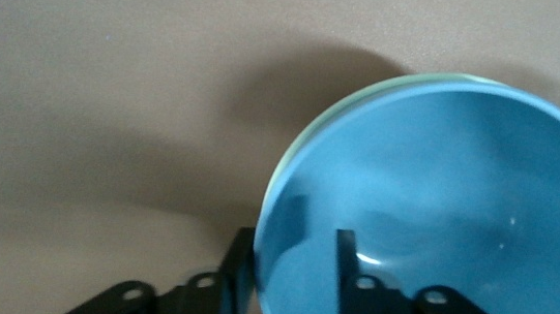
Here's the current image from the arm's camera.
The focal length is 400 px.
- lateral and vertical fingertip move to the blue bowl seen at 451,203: Right: 0.076 meters, up: 0.014 meters.
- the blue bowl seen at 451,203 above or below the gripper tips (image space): Above.
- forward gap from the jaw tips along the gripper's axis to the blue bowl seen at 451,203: 0.037 meters.
